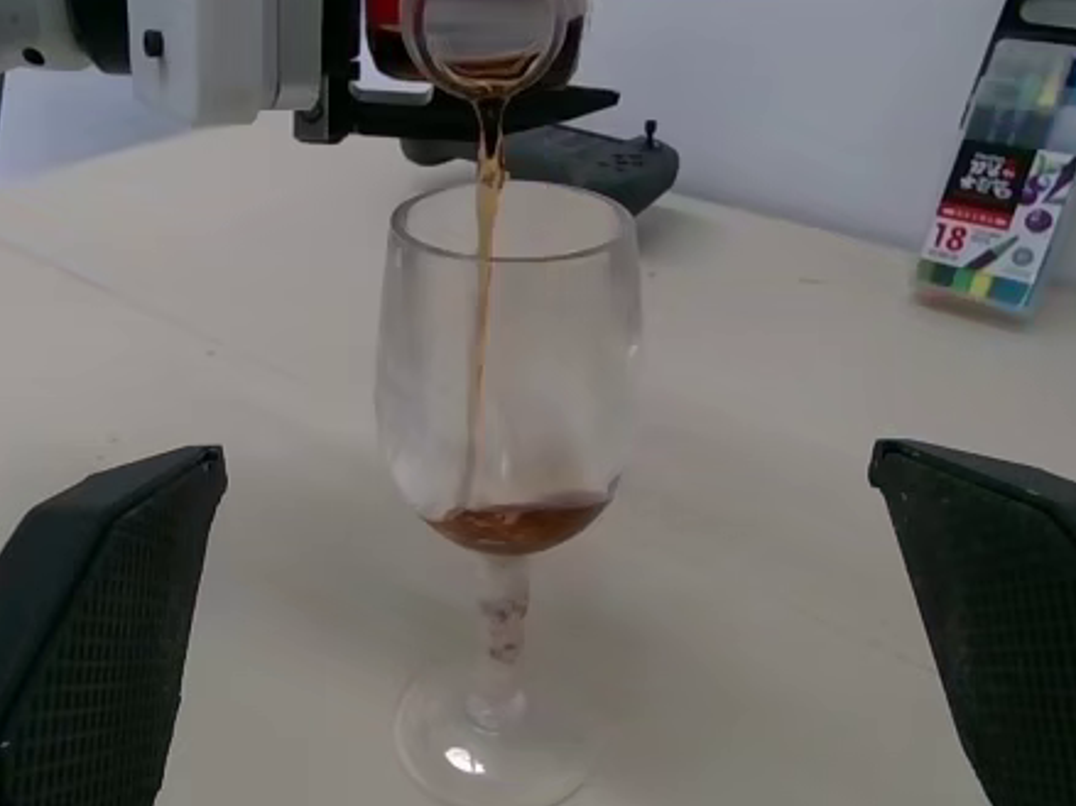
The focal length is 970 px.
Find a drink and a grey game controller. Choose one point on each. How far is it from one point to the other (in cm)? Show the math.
Drink: at (518, 530), depth ≈ 24.5 cm
Grey game controller: at (631, 175), depth ≈ 66.0 cm
Gap across the image ≈ 20.7 cm
Depth gap = 66.0 − 24.5 = 41.5 cm
Total distance = √(gap across the image² + depth gap²) = √(20.7² + 41.5²) = 46.4 cm
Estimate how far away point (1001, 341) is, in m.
0.578
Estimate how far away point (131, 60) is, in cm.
23.2
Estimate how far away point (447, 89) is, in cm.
23.9
